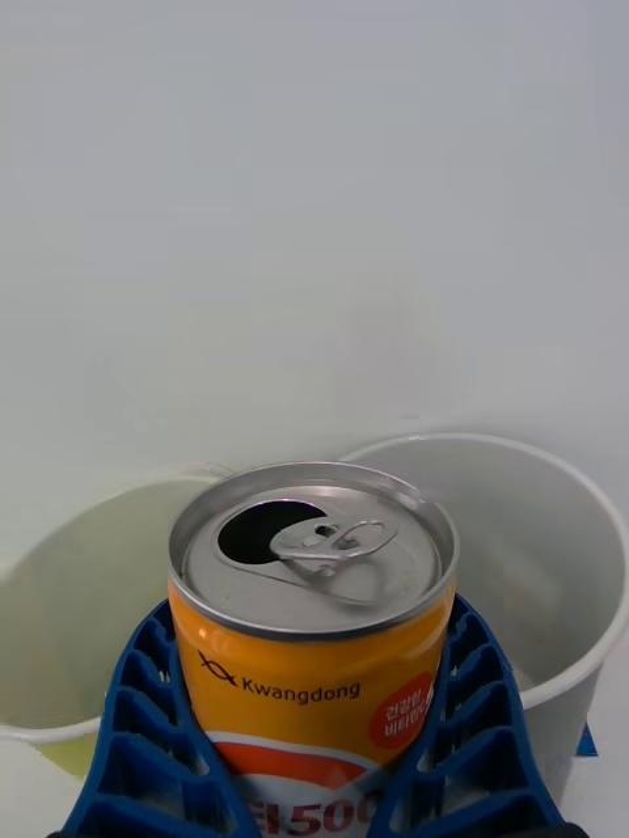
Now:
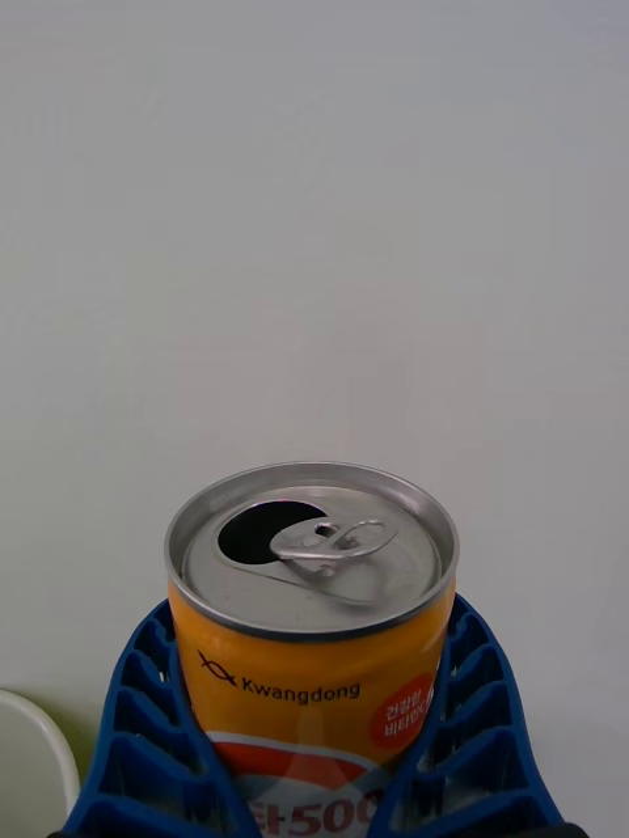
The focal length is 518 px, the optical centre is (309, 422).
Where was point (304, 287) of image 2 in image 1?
[345, 145]
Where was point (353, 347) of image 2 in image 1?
[381, 179]
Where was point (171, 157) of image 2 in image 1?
[250, 80]
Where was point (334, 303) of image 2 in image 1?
[365, 151]
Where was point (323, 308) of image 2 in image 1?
[358, 156]
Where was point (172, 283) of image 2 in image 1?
[263, 162]
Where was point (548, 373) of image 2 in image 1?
[508, 168]
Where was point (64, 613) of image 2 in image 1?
[224, 411]
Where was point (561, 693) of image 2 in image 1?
[563, 402]
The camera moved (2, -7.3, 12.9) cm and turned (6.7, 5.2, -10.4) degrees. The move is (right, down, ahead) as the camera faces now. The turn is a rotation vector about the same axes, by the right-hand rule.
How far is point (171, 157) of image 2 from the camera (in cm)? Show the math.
Same point in image 1: (250, 80)
Lens distortion: too large to triangulate
Estimated depth ≈ 17.6 cm
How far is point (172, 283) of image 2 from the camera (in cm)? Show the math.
Same point in image 1: (263, 162)
Lens distortion: small
Corrected for the turn = (263, 162) rotated by (-6.7, -5.2, 10.4) degrees = (259, 224)
Parallax in x = 259 − 172 = 87 px
Pixels from centre = 259 − 309 = -50 px
Depth = (focal length × move right − pixels from centre × move ahead) / parallax = (518 × 2 − (-50) × 12.9) / 87 = (1036 − (-645)) / 87 = 1681 / 87 = 19.3 cm
